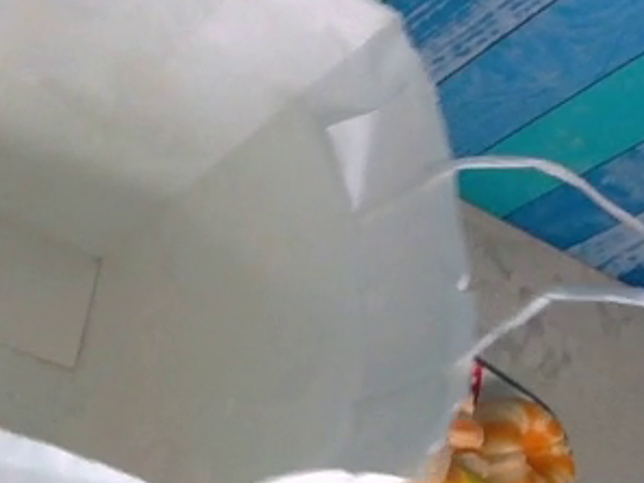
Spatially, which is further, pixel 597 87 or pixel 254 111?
pixel 597 87

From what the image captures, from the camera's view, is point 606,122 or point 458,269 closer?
point 458,269

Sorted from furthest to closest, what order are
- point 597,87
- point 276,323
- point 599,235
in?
point 599,235 → point 597,87 → point 276,323

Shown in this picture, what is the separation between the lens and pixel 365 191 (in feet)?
1.062

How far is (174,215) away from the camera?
43.9 cm

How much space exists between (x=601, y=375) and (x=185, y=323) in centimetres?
53.5

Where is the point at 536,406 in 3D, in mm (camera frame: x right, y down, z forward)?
(160, 123, 659)

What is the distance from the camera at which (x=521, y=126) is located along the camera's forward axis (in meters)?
0.728

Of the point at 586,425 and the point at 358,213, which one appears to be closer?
the point at 358,213

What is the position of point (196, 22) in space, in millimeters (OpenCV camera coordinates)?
(-50, -87, 329)

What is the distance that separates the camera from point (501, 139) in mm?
743

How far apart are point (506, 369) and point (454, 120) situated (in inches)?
8.43

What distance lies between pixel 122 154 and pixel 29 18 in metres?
0.107

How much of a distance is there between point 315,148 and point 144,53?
82 mm

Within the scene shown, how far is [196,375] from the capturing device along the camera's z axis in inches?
15.39

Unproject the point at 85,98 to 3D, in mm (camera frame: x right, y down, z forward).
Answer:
(-108, -65, 377)

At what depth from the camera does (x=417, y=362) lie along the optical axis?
0.281m

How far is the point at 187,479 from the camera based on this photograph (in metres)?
0.367

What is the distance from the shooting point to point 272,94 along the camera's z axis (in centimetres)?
36.0

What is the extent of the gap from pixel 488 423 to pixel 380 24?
1.294 ft

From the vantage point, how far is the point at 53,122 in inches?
15.52

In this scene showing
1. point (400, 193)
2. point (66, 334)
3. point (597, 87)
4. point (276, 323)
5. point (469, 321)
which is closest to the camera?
point (469, 321)

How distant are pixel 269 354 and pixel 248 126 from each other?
0.103 metres
